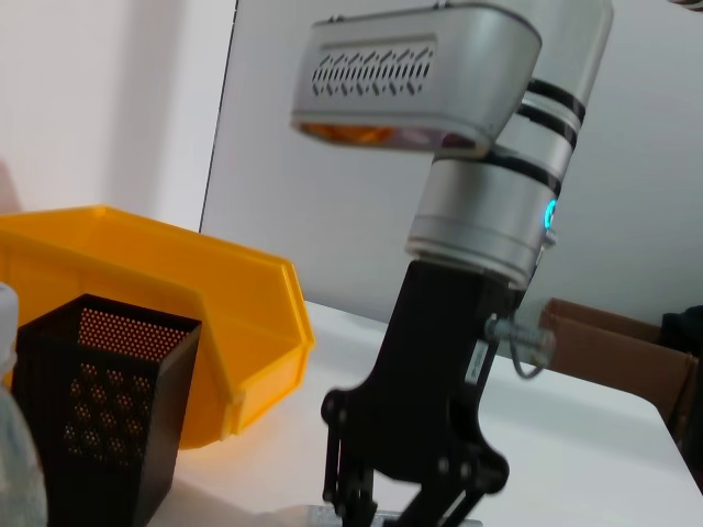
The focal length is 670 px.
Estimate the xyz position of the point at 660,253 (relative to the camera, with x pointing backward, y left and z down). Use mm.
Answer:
(-2681, -1255, -53)

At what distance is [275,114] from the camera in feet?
2.771

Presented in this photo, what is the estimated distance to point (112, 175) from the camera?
0.677 metres

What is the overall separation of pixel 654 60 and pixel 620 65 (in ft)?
0.385

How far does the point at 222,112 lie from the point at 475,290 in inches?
25.33

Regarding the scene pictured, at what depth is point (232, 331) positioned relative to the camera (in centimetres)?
53.6

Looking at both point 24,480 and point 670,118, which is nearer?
point 24,480

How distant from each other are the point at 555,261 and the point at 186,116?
2243 mm

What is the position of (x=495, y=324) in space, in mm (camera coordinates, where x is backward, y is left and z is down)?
(-288, -65, 25)

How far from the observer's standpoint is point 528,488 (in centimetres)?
50.8

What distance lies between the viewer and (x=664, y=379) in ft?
8.627

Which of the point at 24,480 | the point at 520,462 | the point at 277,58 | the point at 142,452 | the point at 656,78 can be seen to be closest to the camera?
the point at 24,480

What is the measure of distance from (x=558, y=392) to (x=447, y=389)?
48.1cm

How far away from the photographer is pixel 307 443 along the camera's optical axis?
1.642 feet

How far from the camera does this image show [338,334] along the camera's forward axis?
74.8cm

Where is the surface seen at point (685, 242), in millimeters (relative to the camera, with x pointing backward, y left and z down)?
(-2657, -1342, -95)

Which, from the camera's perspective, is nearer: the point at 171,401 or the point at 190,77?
the point at 171,401

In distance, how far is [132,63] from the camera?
2.154ft

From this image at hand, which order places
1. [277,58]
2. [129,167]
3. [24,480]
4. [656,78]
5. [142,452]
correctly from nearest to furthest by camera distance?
1. [24,480]
2. [142,452]
3. [129,167]
4. [277,58]
5. [656,78]

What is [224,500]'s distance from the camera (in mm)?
413

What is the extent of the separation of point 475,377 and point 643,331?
107.81 inches

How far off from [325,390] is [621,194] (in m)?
2.358
